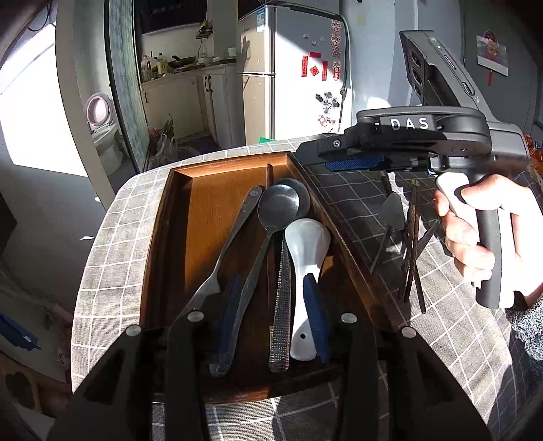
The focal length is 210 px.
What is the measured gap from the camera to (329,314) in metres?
0.083

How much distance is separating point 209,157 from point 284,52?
0.619 m

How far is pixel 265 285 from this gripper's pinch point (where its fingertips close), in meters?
0.032

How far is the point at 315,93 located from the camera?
0.766m

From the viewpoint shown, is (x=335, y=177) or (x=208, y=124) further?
(x=208, y=124)

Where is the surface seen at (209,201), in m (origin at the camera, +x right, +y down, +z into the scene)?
(-0.071, -0.028, 0.239)

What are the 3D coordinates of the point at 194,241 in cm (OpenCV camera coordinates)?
(-7.3, 1.7, 19.3)

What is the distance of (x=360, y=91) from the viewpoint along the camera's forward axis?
758 millimetres

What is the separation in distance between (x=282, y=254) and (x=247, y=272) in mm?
33

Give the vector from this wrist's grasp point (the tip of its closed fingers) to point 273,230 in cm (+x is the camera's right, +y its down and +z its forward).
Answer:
(0.3, -3.0, 6.0)

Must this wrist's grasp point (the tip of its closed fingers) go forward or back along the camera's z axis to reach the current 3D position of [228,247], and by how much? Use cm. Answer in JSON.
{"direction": "forward", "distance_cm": 5.3}

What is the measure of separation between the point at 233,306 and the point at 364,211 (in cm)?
20.7

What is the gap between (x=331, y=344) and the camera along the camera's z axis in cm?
6.9

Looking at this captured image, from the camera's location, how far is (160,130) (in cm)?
144.9

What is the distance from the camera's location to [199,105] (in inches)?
66.01

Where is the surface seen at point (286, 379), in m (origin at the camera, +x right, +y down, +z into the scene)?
(0.010, 0.089, 0.095)

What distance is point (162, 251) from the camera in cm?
17.5

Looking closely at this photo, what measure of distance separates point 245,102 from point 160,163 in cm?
90.2

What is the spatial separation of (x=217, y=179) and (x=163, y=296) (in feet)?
0.572

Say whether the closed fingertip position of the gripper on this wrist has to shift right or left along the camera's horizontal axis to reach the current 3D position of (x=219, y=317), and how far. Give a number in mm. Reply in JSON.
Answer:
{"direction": "left", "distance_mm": 21}

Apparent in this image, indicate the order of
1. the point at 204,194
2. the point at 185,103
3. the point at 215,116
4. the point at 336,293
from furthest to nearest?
the point at 185,103, the point at 215,116, the point at 204,194, the point at 336,293

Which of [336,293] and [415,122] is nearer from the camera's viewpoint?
[415,122]

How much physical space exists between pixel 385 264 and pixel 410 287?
36 mm

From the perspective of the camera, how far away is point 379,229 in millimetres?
216

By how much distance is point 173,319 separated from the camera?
137 mm

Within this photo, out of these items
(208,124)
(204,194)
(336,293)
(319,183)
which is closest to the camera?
(336,293)
